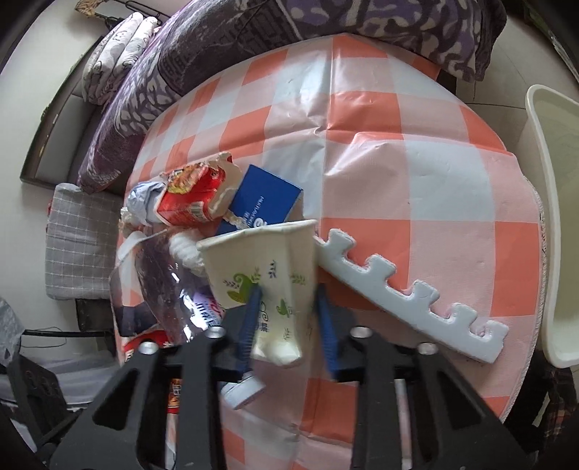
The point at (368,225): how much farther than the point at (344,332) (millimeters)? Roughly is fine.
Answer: 48
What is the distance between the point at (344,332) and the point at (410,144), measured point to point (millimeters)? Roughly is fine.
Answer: 123
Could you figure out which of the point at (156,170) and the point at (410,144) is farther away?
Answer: point at (156,170)
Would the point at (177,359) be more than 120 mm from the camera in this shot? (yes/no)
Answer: No
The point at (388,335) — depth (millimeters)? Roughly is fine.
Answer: 115
